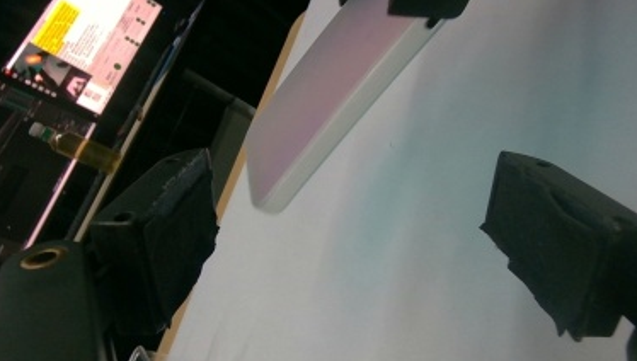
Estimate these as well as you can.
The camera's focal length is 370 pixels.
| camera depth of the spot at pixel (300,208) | 32.4 cm |
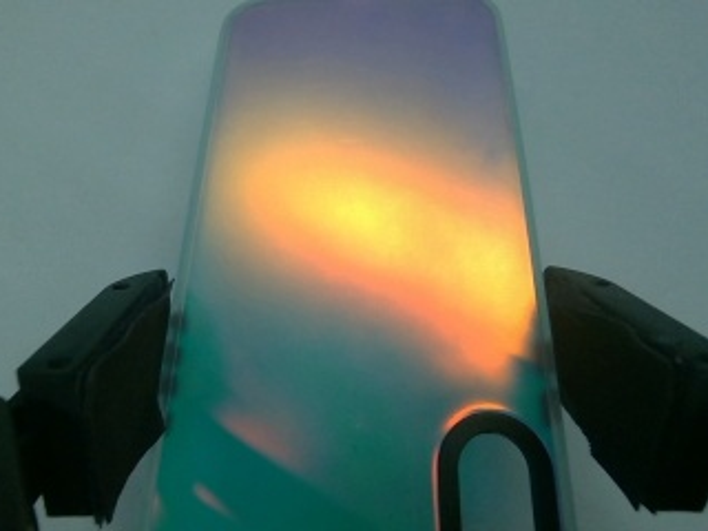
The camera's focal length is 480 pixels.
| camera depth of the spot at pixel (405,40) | 12.3 cm |
